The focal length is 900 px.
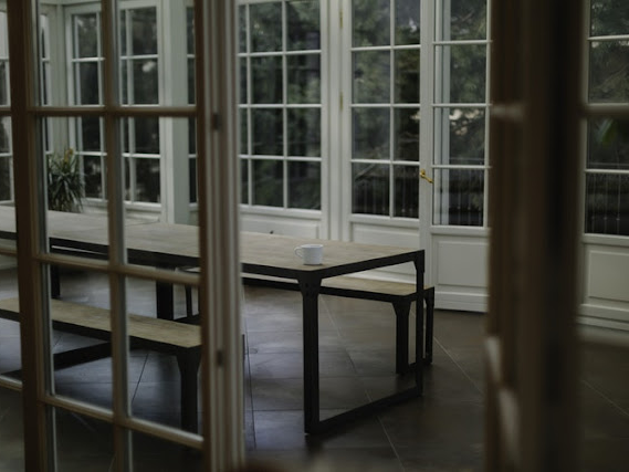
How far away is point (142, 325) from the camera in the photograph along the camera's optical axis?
2825 mm

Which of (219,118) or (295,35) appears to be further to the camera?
(295,35)

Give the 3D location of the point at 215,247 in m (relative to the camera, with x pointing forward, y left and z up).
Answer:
(2.39, 0.26, -0.03)

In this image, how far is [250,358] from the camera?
5619mm

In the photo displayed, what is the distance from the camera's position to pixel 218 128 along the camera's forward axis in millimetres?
2351

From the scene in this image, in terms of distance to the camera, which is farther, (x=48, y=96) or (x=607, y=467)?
(x=607, y=467)

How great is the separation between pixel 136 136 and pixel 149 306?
20.6 inches

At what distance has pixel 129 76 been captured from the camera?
2606 millimetres

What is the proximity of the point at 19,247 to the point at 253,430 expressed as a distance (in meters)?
1.80

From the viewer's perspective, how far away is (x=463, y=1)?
6.75 metres

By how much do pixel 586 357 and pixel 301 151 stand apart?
3.40 meters

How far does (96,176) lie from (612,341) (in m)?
1.73

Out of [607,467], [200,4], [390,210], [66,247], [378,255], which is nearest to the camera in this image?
[200,4]

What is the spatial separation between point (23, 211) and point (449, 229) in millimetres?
4458

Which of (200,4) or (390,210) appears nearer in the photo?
(200,4)

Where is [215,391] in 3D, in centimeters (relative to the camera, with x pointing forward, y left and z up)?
(239, 26, -41)

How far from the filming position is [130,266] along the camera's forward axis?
2.59 metres

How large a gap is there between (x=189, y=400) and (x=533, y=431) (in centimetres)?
158

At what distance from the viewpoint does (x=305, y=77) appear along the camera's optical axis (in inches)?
317

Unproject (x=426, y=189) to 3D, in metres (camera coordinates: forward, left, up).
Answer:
(6.96, -0.86, 0.36)

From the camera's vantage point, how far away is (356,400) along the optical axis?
4776mm

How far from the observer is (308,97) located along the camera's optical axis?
8063 millimetres

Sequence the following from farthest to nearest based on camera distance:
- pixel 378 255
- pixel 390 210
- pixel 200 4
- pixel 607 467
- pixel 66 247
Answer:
pixel 390 210 → pixel 378 255 → pixel 607 467 → pixel 66 247 → pixel 200 4
